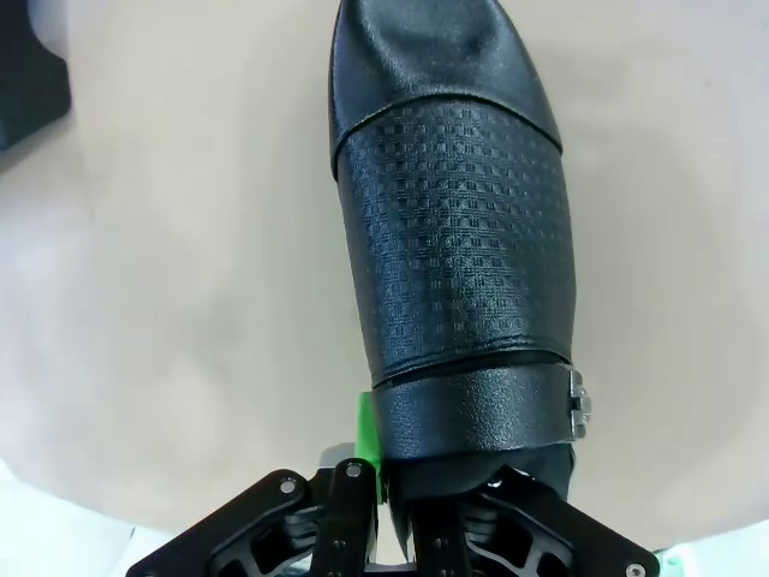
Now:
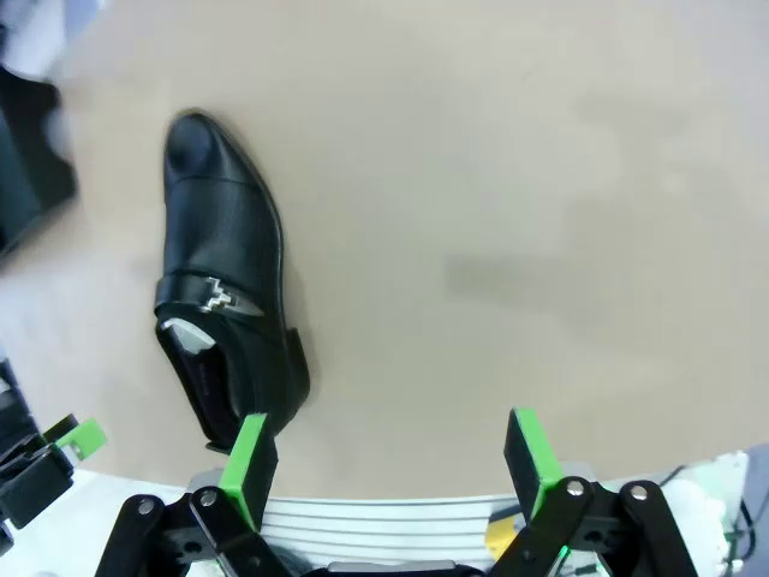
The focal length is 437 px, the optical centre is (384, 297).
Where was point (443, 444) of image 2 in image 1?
[640, 510]
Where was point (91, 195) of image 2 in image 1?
[94, 118]
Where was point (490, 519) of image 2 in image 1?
hidden
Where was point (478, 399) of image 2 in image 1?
[697, 466]
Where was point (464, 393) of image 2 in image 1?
[687, 461]
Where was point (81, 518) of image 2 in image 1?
[55, 549]
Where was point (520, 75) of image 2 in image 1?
out of view
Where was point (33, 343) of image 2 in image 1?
out of view
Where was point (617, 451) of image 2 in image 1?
out of view
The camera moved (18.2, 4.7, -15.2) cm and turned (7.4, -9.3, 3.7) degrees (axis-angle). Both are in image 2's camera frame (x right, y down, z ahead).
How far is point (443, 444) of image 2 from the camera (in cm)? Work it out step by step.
Match in image 1: (640, 510)
Lens distortion: too large to triangulate
Depth by eye ≈ 34.7 cm
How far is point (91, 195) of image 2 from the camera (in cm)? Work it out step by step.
Match in image 1: (94, 118)
Lens distortion: too large to triangulate
Depth by eye ≈ 40.5 cm
